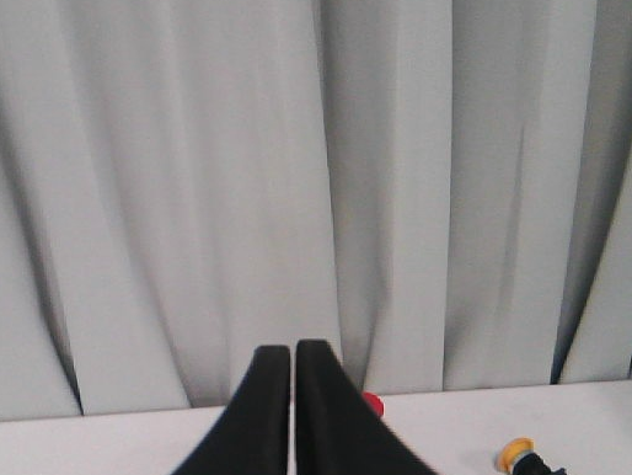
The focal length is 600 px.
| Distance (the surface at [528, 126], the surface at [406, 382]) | 303 mm. |
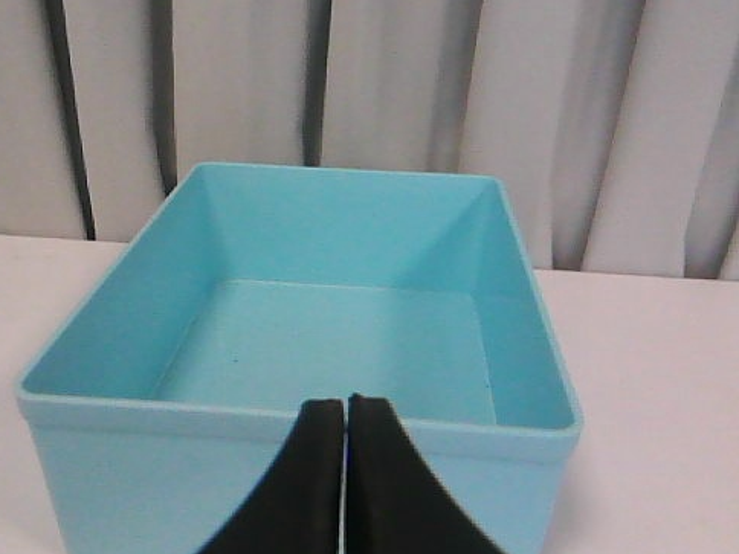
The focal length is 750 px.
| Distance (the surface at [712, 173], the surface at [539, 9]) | 208 mm. |
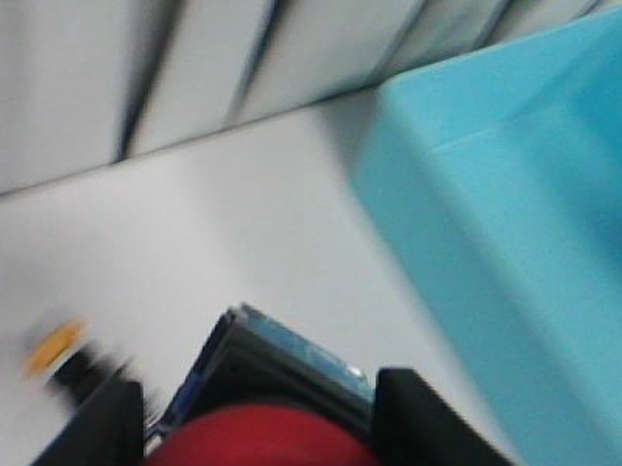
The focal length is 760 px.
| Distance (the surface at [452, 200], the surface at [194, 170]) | 184 mm. |
